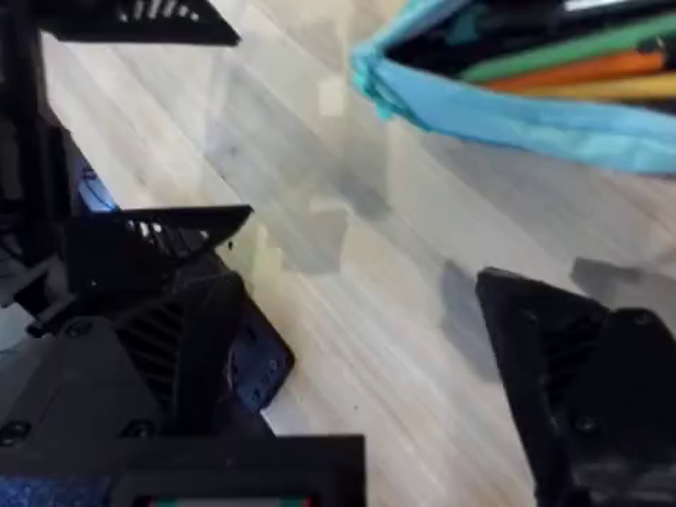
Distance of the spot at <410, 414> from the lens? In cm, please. 35
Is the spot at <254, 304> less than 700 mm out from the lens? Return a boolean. true
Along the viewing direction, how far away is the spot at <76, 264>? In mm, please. 268
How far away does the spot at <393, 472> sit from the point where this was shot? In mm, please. 363
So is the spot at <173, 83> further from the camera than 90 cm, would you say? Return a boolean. false
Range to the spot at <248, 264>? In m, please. 0.45
